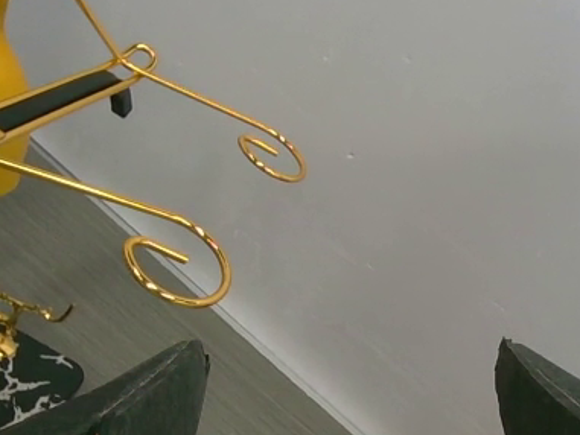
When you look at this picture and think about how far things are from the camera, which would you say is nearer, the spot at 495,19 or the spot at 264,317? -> The spot at 495,19.
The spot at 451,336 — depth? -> Roughly 56.5 centimetres.
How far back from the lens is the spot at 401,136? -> Roughly 53.6 centimetres.
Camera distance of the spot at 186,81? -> Roughly 62.9 centimetres.
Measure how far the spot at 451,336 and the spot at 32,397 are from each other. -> Roughly 36.9 centimetres.
